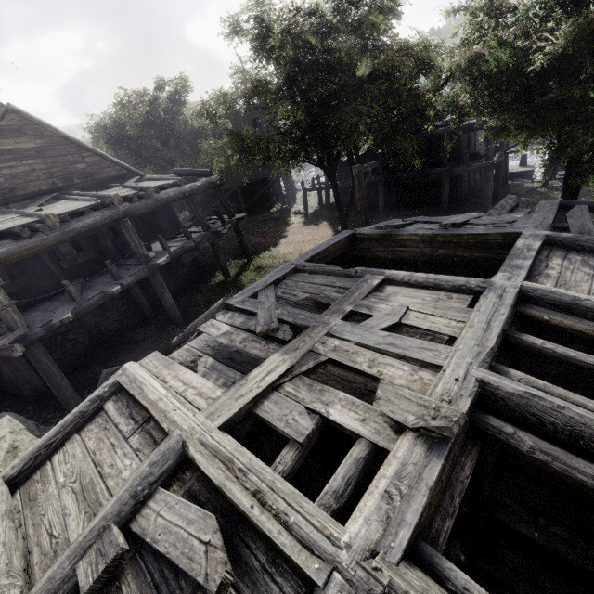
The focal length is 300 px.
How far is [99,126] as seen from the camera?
72.2ft

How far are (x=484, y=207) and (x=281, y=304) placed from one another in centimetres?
1842

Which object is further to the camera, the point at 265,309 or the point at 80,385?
the point at 80,385

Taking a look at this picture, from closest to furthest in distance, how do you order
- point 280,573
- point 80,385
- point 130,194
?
point 280,573 → point 80,385 → point 130,194

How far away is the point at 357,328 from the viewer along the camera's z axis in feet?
15.1

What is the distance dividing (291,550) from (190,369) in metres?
3.19

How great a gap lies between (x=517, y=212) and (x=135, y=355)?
13.4m

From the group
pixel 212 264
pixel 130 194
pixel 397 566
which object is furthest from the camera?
pixel 212 264

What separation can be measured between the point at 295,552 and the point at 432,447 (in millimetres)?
1433

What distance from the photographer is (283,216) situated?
25.1 m

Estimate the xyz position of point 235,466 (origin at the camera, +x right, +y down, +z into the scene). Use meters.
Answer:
(-0.61, 1.66, 2.92)

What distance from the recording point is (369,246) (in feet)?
28.8

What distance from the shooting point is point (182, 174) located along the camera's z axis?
648 inches

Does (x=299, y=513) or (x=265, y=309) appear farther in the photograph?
(x=265, y=309)

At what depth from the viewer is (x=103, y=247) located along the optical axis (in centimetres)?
1214

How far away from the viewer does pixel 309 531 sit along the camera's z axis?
7.50 feet

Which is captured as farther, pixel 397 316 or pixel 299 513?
pixel 397 316

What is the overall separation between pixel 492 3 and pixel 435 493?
1426cm

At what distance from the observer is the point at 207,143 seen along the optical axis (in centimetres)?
2344

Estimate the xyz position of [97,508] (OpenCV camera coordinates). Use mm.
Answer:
(-2116, 2244, 3156)

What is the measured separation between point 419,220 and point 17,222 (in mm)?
11779

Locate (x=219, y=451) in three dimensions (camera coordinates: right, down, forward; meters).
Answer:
(-0.81, 1.62, 3.11)

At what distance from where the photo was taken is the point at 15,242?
8195 mm
